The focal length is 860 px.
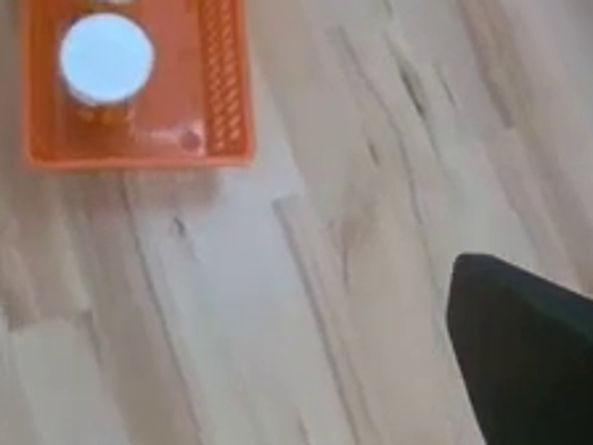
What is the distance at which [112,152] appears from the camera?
18.03 inches

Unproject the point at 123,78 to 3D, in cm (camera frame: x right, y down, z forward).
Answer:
(-8.3, -6.9, 39.9)

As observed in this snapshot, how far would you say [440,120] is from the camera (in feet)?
1.679

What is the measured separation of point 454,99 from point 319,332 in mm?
158

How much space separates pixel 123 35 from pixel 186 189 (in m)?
0.099

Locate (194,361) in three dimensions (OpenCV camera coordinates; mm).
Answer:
(-54, 72, 452)

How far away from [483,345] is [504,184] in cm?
42.2

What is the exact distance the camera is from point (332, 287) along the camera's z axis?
47.8cm

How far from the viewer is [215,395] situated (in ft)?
1.484

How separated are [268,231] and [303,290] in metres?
0.036

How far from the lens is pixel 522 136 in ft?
1.714

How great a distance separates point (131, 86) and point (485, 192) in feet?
0.715

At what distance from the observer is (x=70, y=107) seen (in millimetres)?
454

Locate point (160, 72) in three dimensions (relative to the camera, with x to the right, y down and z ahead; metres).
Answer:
(-0.077, -0.084, 0.473)

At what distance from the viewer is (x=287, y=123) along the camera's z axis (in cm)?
48.9

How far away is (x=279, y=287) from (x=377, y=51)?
5.92 inches

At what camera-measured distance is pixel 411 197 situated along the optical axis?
499 millimetres

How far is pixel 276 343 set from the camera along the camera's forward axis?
1.526 ft
